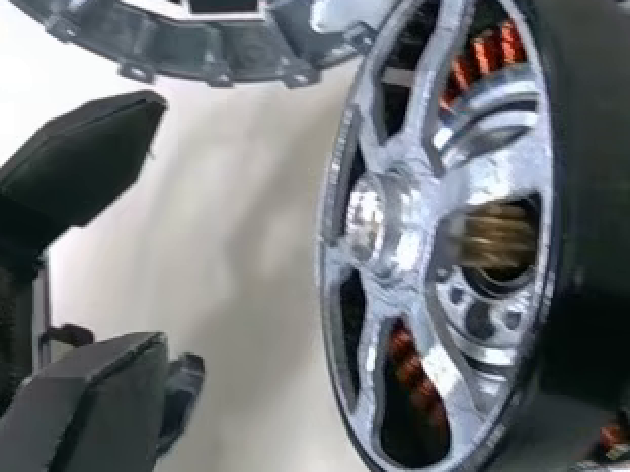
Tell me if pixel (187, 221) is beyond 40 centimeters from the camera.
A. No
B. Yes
A

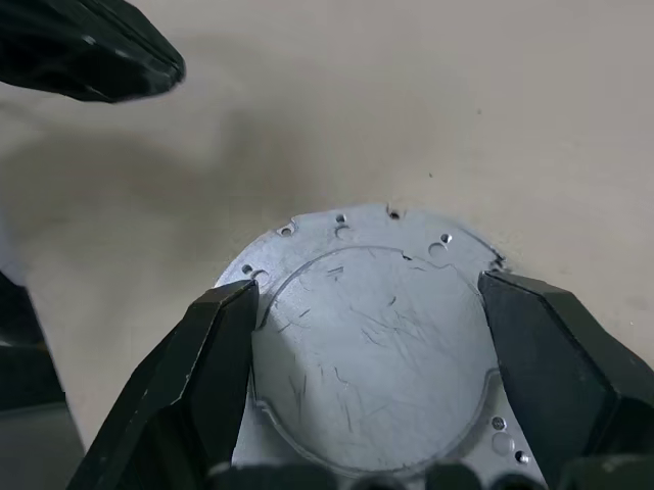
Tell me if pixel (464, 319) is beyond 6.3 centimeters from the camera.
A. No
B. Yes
B

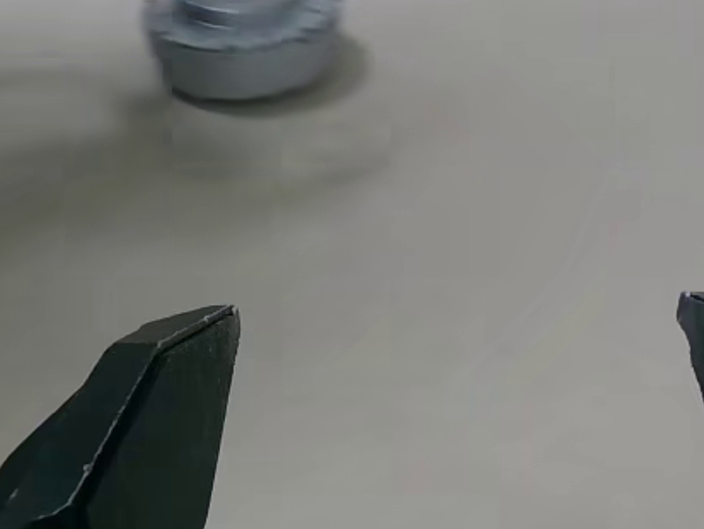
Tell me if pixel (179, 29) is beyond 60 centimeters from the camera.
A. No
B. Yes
A

